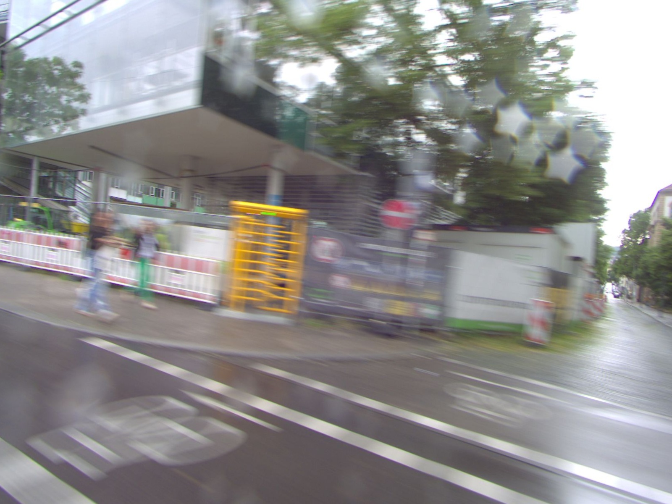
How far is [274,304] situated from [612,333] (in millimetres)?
14550

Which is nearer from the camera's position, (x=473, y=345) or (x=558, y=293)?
(x=473, y=345)

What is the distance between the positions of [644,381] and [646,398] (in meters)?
1.67

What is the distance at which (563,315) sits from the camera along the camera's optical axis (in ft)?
43.4

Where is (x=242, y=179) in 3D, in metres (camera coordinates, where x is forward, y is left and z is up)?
(19.46, 4.38, 3.29)

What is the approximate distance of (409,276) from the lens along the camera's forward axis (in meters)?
9.41

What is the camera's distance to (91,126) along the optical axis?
13547mm

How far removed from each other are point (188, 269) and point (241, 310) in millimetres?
1538

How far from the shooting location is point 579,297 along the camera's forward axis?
15366 millimetres

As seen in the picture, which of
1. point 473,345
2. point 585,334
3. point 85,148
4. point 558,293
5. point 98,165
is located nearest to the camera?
point 473,345

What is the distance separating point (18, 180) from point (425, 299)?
4310 centimetres

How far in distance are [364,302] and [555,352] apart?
16.4 feet

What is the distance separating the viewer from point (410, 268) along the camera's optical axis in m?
9.43

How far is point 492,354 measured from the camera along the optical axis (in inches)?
346

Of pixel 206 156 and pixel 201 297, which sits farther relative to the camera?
pixel 206 156

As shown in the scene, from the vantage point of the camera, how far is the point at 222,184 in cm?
2173

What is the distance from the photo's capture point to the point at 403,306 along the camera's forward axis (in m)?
9.43

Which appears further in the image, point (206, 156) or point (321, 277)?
point (206, 156)

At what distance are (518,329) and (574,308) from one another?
5.68 meters

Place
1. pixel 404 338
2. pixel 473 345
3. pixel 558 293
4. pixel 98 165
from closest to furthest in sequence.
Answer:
pixel 404 338
pixel 473 345
pixel 558 293
pixel 98 165

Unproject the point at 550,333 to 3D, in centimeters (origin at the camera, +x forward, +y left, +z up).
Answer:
(1133, -581, -213)

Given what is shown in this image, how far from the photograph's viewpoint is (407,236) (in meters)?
11.8

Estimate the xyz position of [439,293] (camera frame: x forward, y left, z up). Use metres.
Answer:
(9.52, -2.38, -0.92)
